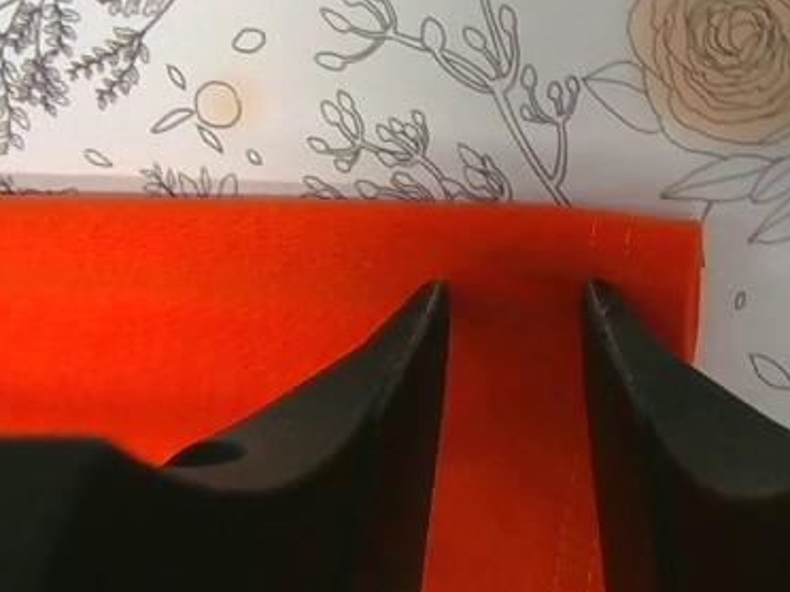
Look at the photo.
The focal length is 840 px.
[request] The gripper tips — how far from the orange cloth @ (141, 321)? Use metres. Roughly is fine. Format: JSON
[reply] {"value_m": 0.07}
